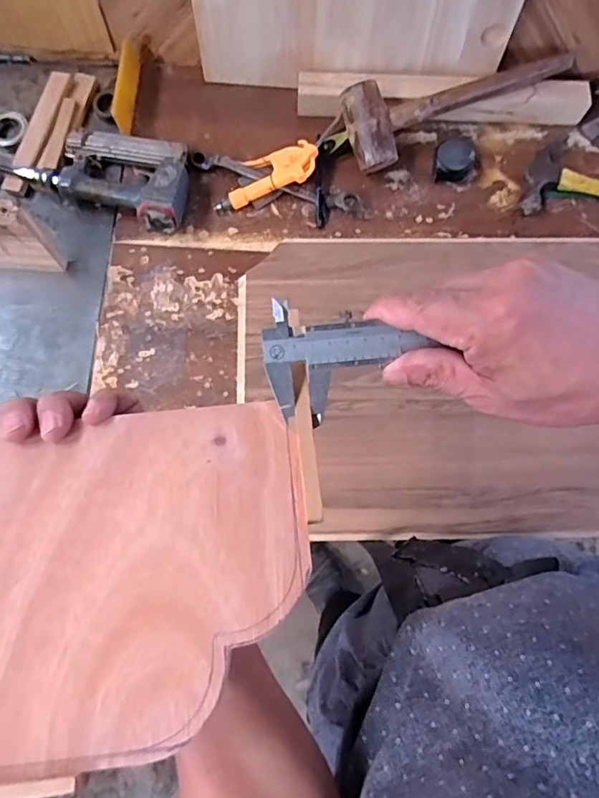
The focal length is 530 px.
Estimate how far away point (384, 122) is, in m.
0.71
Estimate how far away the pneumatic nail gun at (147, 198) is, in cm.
74.3
